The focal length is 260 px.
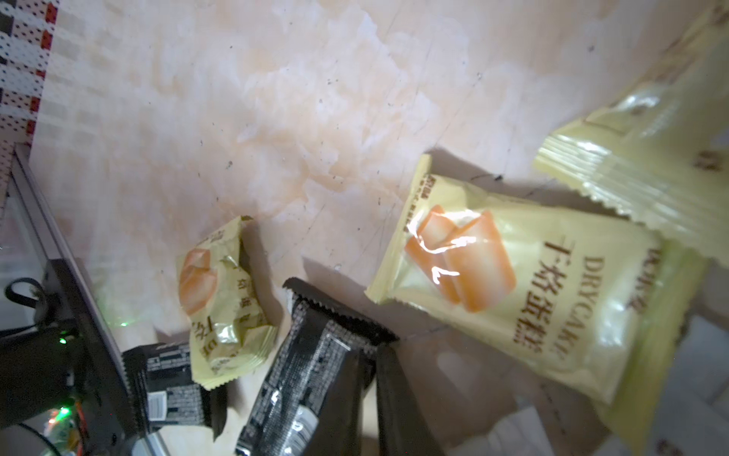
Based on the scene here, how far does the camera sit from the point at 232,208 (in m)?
0.150

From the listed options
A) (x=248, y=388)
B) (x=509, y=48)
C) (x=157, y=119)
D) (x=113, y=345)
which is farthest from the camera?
(x=113, y=345)

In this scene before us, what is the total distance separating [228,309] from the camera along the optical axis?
117mm

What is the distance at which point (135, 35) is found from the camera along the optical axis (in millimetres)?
203

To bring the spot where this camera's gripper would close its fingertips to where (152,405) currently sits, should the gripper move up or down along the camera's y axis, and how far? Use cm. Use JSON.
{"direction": "down", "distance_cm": 5.4}

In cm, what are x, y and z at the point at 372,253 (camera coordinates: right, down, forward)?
(0.3, 1.2, 11.0)

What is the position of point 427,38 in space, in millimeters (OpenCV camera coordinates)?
(24, -68, 99)

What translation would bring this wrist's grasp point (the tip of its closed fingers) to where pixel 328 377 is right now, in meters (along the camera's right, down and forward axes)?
(-0.015, 0.004, 0.003)

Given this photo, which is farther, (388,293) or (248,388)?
(248,388)

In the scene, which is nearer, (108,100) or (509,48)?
(509,48)

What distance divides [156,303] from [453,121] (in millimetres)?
228

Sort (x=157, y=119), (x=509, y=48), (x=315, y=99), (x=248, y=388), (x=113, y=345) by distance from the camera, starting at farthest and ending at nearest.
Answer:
(x=113, y=345), (x=157, y=119), (x=248, y=388), (x=315, y=99), (x=509, y=48)

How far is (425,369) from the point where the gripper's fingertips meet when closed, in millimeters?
23

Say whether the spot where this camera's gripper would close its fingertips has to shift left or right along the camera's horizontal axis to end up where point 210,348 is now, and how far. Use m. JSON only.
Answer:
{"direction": "left", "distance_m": 0.070}

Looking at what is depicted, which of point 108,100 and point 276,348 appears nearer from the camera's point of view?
point 276,348

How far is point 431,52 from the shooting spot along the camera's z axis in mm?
99

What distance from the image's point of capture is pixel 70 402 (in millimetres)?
213

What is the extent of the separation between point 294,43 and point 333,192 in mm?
76

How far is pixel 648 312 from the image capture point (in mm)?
61

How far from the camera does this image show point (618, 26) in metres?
0.074

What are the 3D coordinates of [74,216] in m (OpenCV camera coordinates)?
(-0.295, -0.008, 0.257)

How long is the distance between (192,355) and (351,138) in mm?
124

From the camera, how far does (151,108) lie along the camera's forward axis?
19.1 centimetres

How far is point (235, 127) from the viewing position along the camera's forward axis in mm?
149

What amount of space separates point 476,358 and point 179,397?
16.7cm

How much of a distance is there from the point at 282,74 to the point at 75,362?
281 mm

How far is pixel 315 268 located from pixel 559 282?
0.094m
